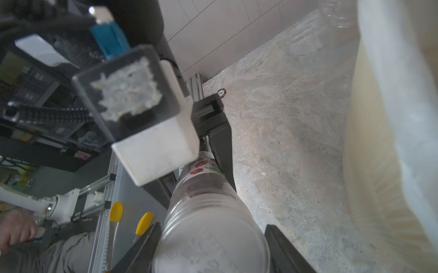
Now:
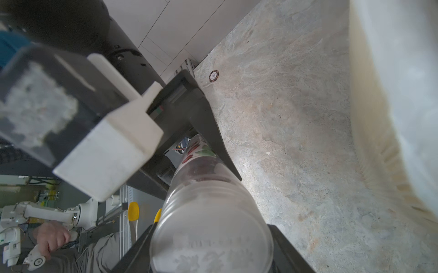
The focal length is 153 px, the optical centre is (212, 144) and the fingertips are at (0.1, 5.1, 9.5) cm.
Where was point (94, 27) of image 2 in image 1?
[146, 33]
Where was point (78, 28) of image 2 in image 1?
[131, 29]
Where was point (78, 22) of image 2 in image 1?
[133, 25]
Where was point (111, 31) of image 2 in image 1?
[161, 42]
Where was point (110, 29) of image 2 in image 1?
[160, 40]
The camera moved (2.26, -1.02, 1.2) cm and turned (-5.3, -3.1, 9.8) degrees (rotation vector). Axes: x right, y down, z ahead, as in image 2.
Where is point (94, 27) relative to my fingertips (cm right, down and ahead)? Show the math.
Match in image 1: (146, 33)
Lens distortion: small
With the camera's turn undone = (146, 33) rotated by (5.3, 3.1, -9.8) degrees = (132, 26)
Shift in x = 132 - 94 = 38 px
Pixels from centre = 132 - 212 = -80 px
Depth = (focal length * move right - pixels from centre * move ahead) / shift = (153 * 2.26 - (-80) * 1.2) / 38 = (345.78 - (-96)) / 38 = 441.78 / 38 = 11.6 cm
Right of the camera ~ -8.9 cm
Down from the camera ~ -8.3 cm
Offset = (right, down, depth) - fingertips = (-8.9, -8.3, 11.6) - (0.1, 5.1, 9.5) = (-9.0, -13.4, 2.1) cm
Between the fingers? no
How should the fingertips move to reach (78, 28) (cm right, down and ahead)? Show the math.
Match in image 1: (131, 29)
Lens distortion: small
With the camera's turn undone = (131, 29) rotated by (5.3, 3.1, -9.8) degrees = (116, 25)
Shift in x = 116 - 78 = 38 px
Pixels from centre = 116 - 212 = -96 px
Depth = (focal length * move right - pixels from centre * move ahead) / shift = (153 * 2.26 - (-96) * 1.2) / 38 = (345.78 - (-115.2)) / 38 = 460.98 / 38 = 12.1 cm
Right of the camera ~ -10.6 cm
Down from the camera ~ -8.6 cm
Offset = (right, down, depth) - fingertips = (-10.6, -8.6, 12.1) - (0.1, 5.1, 9.5) = (-10.7, -13.7, 2.6) cm
Between the fingers? no
